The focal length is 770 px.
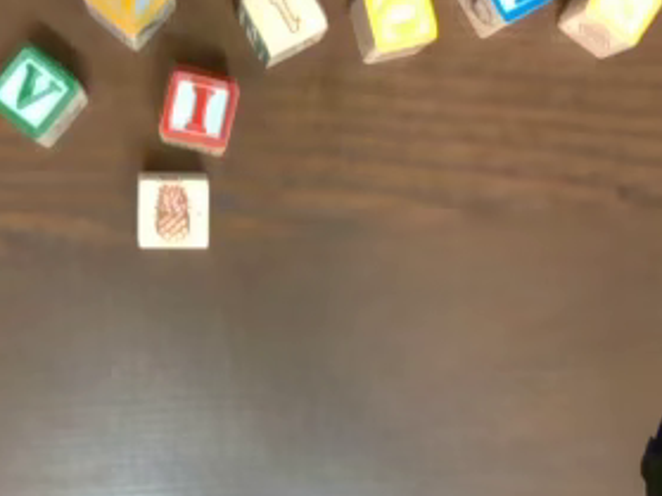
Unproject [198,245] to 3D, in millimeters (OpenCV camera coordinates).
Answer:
(-58, -1, 333)

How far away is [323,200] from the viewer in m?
0.372

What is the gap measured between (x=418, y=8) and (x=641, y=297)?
186mm

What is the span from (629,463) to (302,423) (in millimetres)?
167

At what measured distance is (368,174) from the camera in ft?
1.234

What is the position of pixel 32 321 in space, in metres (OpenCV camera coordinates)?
(-0.138, 0.034, 0.348)

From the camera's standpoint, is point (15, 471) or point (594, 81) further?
point (594, 81)

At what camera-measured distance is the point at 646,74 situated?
0.402 meters

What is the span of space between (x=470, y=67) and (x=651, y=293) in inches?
5.76

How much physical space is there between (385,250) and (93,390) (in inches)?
5.99

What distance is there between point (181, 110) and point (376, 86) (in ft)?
0.330

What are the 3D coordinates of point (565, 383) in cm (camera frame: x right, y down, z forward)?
(11.5, 6.6, 39.9)

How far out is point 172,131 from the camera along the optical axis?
32.8cm

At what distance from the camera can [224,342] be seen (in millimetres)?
365

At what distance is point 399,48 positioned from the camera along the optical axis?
347mm

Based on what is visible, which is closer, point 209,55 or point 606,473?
point 209,55

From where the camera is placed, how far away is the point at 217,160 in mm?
362

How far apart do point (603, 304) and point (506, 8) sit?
156mm

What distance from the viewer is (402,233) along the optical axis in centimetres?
38.0

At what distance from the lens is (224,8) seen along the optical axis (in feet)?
1.181

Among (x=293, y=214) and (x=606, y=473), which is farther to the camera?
(x=606, y=473)
